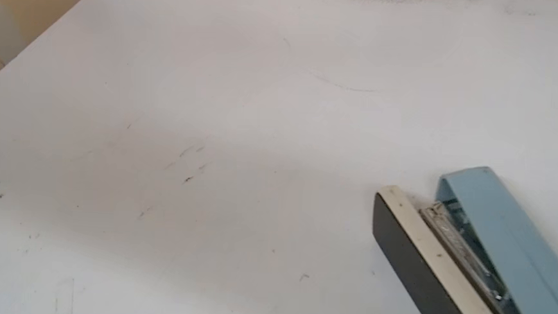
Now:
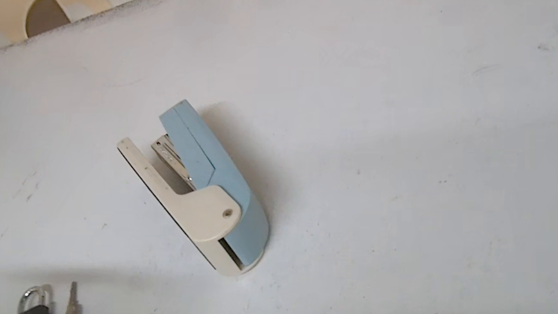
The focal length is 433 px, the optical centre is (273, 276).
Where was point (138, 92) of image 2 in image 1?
[364, 105]
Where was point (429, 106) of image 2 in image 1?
out of view
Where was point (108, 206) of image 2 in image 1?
[312, 250]
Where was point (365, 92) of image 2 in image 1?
out of view
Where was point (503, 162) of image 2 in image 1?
out of view
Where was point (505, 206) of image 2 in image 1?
out of view
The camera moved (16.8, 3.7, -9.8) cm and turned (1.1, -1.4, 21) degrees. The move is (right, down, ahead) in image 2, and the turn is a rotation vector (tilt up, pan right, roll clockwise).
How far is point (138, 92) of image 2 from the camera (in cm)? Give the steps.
Same point in image 1: (364, 105)
Lens distortion: small, but non-square pixels can throw off triangulation
Depth by eye ≈ 43.8 cm
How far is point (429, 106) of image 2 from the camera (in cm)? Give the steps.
Same point in image 1: out of view, so can't triangulate
Depth by eye ≈ 28.3 cm
